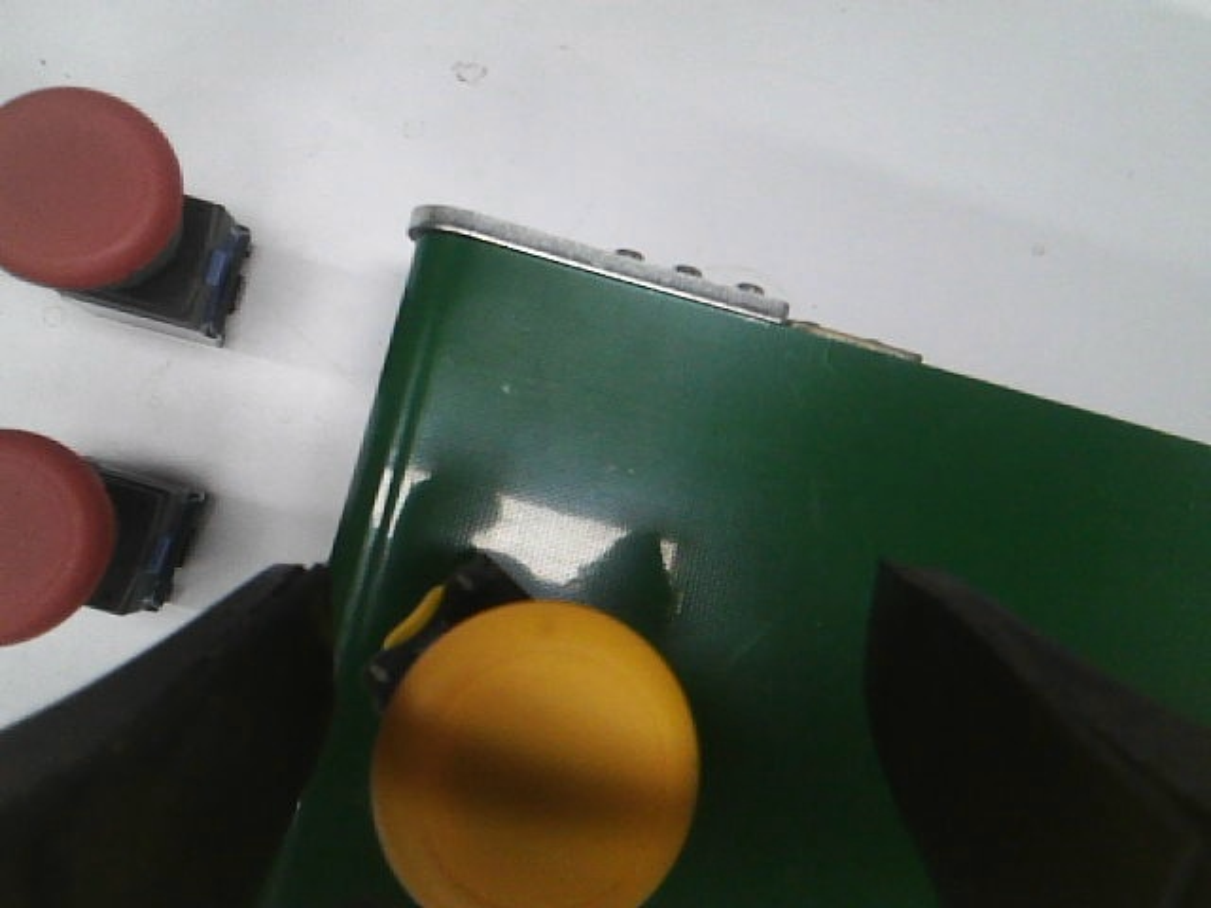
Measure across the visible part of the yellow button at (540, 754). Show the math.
Actual size ≈ 3.9 cm
Opposite edges: (375, 754), (697, 754)
Size in pixels = 697 − 375 = 322 px
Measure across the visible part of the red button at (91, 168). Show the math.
Actual size ≈ 3.7 cm
Opposite edges: (91, 91), (91, 288)
Size in pixels = 288 − 91 = 197 px
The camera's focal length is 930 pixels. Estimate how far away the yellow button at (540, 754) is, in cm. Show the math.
Depth = focal length × actual size / size in pixels = 930 × 3.9 / 322 = 11.3 cm
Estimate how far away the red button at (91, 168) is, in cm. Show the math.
Depth = focal length × actual size / size in pixels = 930 × 3.7 / 197 = 17.5 cm
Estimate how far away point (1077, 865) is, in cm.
7.6
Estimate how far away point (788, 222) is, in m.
0.28
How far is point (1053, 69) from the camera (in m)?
0.30
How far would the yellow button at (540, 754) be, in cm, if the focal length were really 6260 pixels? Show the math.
Depth = focal length × actual size / size in pixels = 6260 × 3.9 / 322 = 75.8 cm
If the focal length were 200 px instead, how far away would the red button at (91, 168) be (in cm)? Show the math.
Depth = focal length × actual size / size in pixels = 200 × 3.7 / 197 = 3.8 cm
